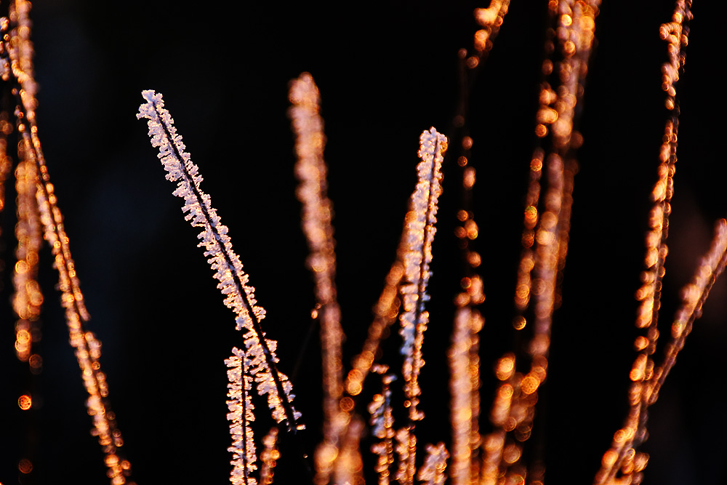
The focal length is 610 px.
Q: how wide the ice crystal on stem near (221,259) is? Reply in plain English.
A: It measures about 0.3 cm.
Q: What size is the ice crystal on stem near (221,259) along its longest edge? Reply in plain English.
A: Roughly 4.5 cm at its longest.
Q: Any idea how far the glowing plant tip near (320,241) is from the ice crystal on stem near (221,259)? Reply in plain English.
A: ~1.2 cm
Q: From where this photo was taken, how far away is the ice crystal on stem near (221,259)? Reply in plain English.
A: About 7.5 cm from the camera.
